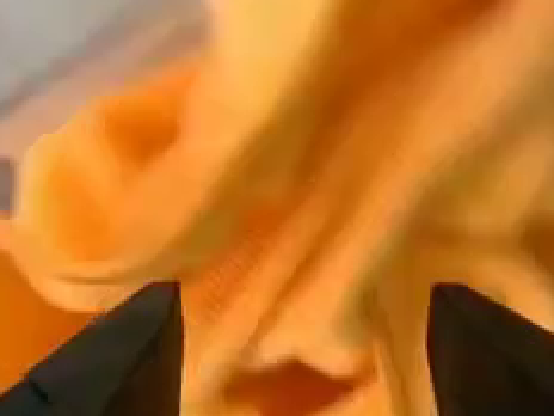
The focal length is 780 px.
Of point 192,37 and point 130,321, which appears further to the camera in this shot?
point 192,37

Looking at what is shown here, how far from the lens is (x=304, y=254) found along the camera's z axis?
162 mm

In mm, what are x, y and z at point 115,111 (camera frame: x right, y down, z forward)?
(-36, -22, 172)

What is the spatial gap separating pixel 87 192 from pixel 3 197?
101 millimetres

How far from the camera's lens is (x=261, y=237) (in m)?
0.165

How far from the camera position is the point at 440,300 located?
4.07 inches

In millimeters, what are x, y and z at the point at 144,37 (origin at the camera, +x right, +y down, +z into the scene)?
(-45, -58, 261)

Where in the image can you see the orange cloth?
(263, 206)

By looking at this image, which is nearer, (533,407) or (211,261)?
(533,407)

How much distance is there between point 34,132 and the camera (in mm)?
257

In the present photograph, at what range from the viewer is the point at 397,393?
0.542 ft

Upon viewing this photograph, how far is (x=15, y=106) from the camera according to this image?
0.256m

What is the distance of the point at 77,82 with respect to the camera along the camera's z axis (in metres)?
0.259

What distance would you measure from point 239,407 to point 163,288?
77 millimetres

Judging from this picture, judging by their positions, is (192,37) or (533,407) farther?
(192,37)

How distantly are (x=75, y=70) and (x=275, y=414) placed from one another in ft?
0.469

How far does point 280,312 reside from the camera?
16.2cm
